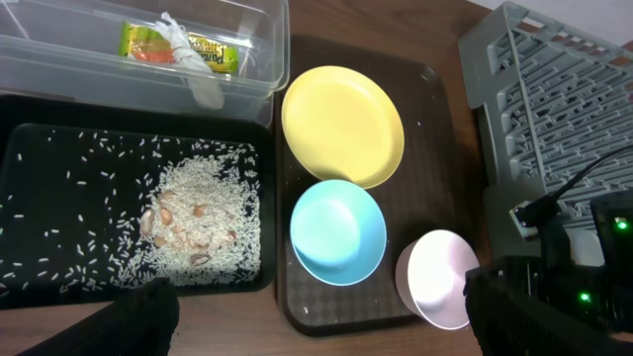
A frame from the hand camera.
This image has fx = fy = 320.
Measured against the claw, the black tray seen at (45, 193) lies left.
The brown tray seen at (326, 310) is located 308 millimeters from the end effector's fingertips.
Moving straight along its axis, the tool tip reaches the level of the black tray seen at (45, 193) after 199 millimeters.
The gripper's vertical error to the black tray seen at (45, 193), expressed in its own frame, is 77 millimeters down.
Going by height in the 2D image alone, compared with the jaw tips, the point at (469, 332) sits lower.
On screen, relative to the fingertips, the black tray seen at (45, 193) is higher.
